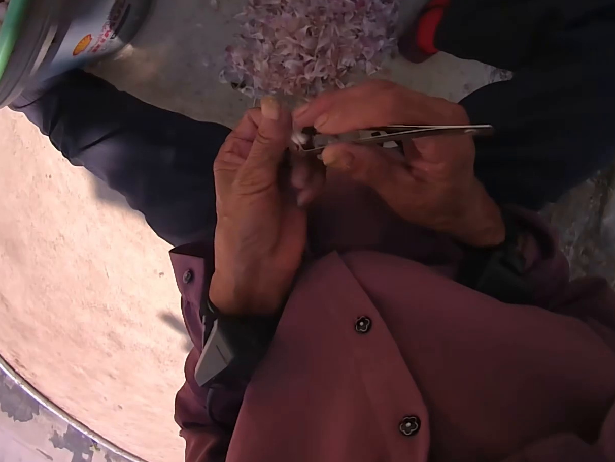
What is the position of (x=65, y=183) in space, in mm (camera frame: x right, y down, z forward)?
(-596, -105, 593)

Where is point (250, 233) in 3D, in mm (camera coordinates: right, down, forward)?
(-35, 2, 190)

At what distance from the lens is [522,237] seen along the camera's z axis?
22.7 centimetres

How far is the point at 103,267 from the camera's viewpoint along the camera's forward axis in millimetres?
754

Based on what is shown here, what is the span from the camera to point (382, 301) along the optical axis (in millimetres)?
206

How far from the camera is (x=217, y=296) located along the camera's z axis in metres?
0.217

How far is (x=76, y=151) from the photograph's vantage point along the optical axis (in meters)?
0.339

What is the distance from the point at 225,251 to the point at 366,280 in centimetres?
9.8

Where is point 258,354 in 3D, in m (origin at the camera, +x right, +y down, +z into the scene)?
(-0.038, 0.098, 0.230)

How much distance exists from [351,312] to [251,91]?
1.548 feet

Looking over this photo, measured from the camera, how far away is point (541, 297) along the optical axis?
21.2cm

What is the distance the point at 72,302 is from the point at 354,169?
1.098m

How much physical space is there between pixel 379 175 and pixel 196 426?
0.936ft

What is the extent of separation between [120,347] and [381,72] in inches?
47.87

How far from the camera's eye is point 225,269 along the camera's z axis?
0.666 ft

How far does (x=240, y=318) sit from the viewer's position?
0.222 metres

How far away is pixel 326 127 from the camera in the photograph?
0.518ft
